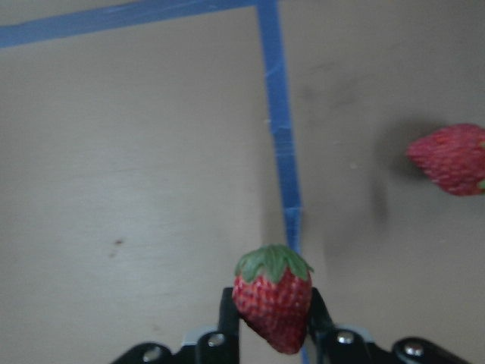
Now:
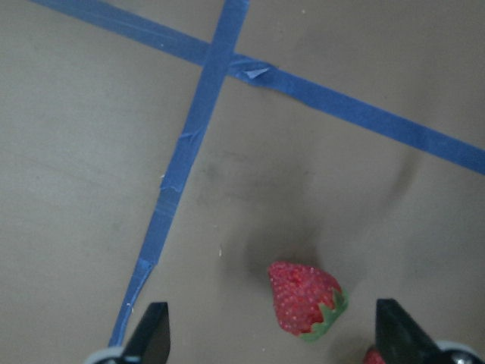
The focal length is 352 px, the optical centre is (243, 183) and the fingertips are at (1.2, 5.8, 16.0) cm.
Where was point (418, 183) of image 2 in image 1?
out of view
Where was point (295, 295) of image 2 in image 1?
[452, 151]
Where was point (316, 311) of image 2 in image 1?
[482, 152]
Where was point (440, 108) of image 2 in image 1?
out of view
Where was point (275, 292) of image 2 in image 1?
[428, 166]
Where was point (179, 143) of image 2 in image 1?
[269, 83]
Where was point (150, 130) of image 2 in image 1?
[238, 86]
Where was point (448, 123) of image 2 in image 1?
out of view
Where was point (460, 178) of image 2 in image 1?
out of view
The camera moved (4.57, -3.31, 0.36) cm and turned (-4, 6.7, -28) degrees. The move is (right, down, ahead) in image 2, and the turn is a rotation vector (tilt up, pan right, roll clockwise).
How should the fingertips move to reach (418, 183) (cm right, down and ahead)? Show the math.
Same point in image 1: out of view, so can't triangulate
Depth by eye ≈ 16.1 cm
Right of the camera = (x - centre x) * depth / focal length = (418 - 243) * 16.1 / 352 = 8.0 cm
Down from the camera = (y - centre y) * depth / focal length = (183 - 183) * 16.1 / 352 = 0.0 cm
Offset = (right, down, depth) - fingertips = (8.0, 0.0, 16.1) - (1.2, 5.8, 16.0) = (6.8, -5.8, 0.1) cm
Would closing now pinch that exact spot? no
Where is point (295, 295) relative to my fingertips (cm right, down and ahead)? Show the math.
Same point in image 1: (452, 151)
Lens distortion: small
Corrected for the turn = (452, 151) rotated by (4, -6.7, 28) degrees = (398, 216)
Parallax in x = 398 - 295 = 103 px
Pixels from centre = 398 - 243 = 155 px
Depth = (focal length * move right - pixels from centre * move ahead) / parallax = (352 * 4.57 - 155 * 0.36) / 103 = (1608.64 - 55.8) / 103 = 1552.84 / 103 = 15.1 cm
Right of the camera = (x - centre x) * depth / focal length = (295 - 243) * 15.1 / 352 = 2.2 cm
Down from the camera = (y - centre y) * depth / focal length = (295 - 183) * 15.1 / 352 = 4.8 cm
Offset = (right, down, depth) - fingertips = (2.2, 4.8, 15.1) - (1.2, 5.8, 16.0) = (1.0, -1.0, -0.9) cm
Would closing now pinch that exact spot? maybe
